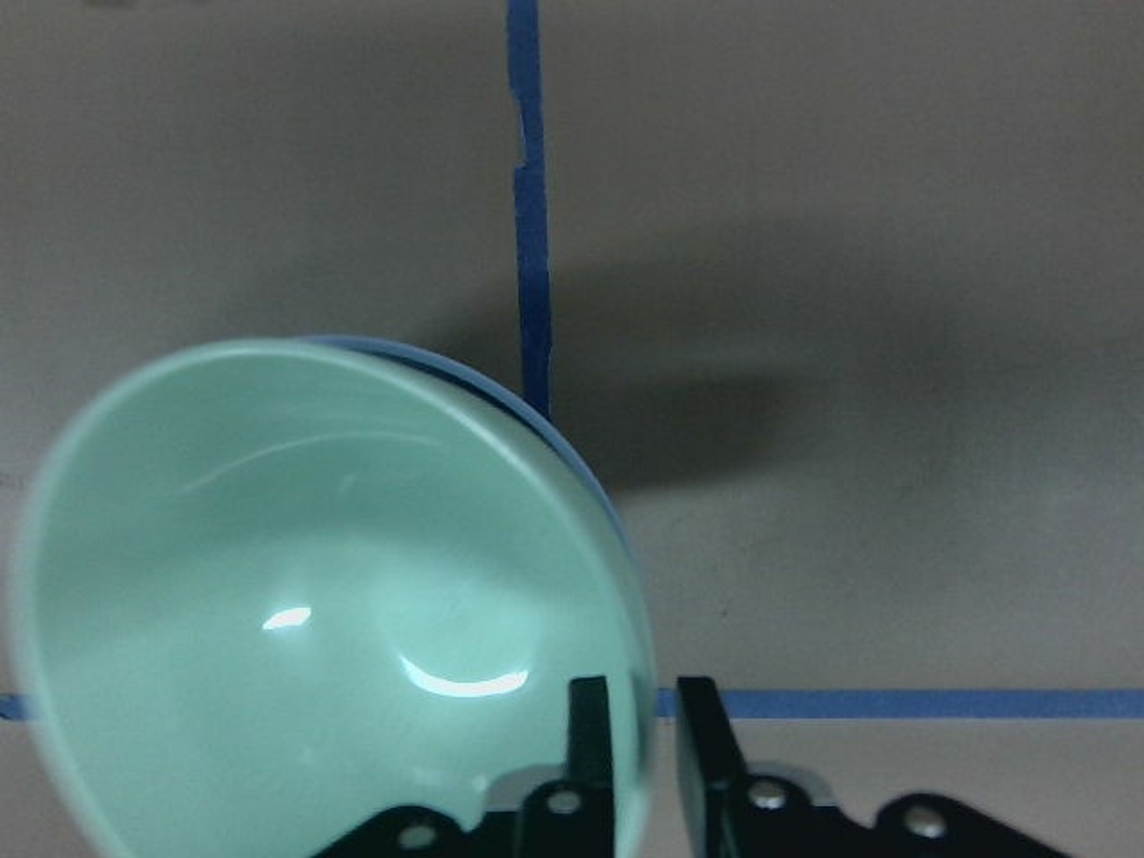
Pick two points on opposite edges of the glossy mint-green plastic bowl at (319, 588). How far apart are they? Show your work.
True size ≈ 13.8 cm
Opposite edges: (16, 598), (640, 598)
Apparent size = 640 - 16 = 624 px
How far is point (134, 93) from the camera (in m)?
0.26
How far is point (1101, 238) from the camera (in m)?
0.25
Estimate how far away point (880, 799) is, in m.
0.28
